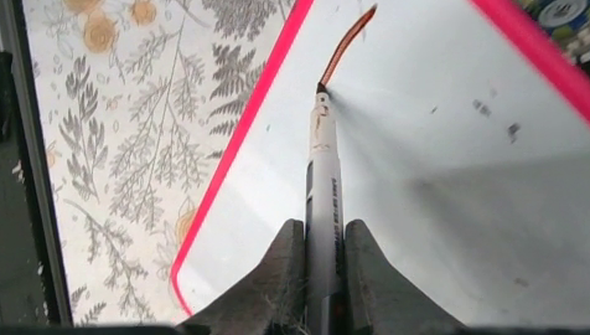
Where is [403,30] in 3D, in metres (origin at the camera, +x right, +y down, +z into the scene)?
(0.030, -0.038, 0.147)

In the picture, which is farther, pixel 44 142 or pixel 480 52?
pixel 44 142

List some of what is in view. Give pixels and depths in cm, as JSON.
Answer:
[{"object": "marker", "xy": [326, 159], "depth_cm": 15.2}]

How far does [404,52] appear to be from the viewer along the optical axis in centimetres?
15.1

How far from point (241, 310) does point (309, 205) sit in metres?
0.063

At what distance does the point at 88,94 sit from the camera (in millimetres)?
419

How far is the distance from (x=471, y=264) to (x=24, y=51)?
0.404m

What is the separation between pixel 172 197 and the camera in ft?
1.299

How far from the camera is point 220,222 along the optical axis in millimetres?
275

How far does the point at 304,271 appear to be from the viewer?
0.123 metres

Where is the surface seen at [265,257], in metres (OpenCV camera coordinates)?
(-0.006, 0.019, 0.112)

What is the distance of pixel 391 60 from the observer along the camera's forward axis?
155 millimetres

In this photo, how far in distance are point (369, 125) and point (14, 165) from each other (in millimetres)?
352

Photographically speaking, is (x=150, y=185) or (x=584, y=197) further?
(x=150, y=185)

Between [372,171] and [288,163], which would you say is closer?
[372,171]

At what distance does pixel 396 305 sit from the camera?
8.5cm

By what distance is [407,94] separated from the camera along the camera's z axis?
156 millimetres

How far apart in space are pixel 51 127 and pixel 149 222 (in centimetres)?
11.1
